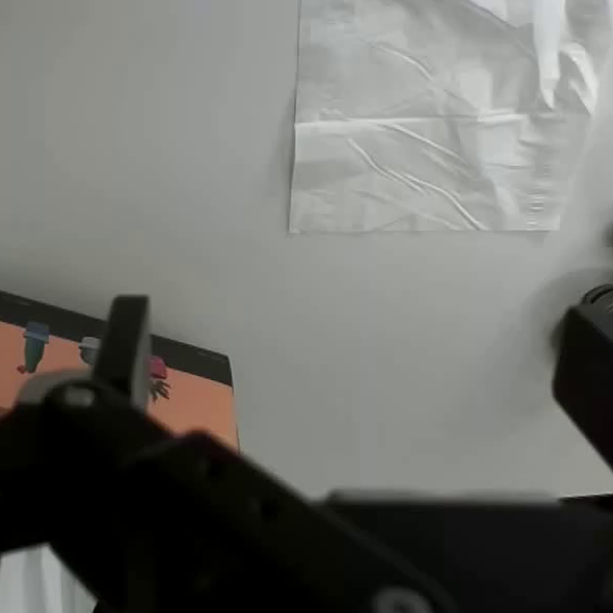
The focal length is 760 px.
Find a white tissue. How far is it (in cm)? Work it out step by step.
Pixel: (453, 53)
Opposite edges: (296, 98), (596, 95)
Span in pixels = sqrt((596 - 296)^2 + (98 - 95)^2) = 300 px
Actual span ≈ 21.6 cm
Depth = focal length * actual span / span in pixels = 760 * 21.6 / 300 = 54.7 cm
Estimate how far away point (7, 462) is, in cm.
11.0
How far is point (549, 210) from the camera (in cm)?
59.9
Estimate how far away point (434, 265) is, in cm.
62.3
